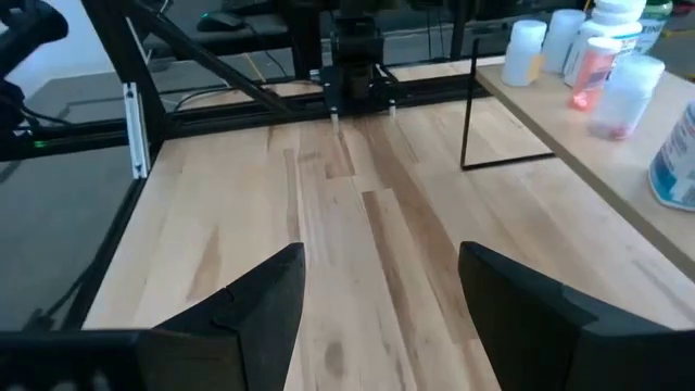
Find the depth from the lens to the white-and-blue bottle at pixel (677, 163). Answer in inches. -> Approximately 8.8 inches
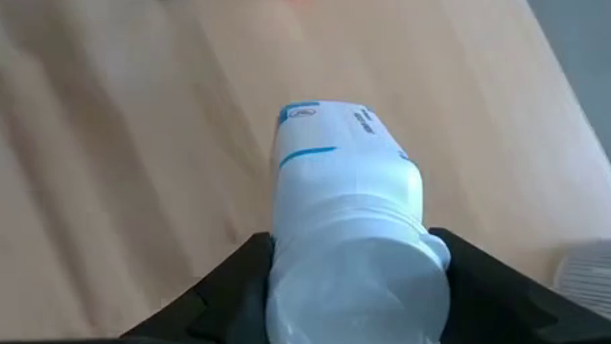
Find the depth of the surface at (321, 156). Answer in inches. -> Approximately 4.3 inches
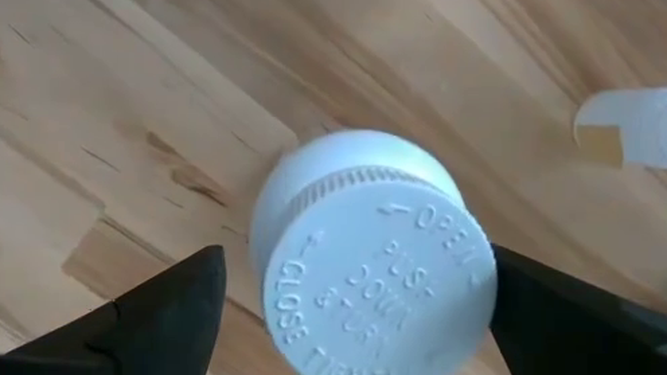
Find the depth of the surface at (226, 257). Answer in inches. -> Approximately 8.7 inches
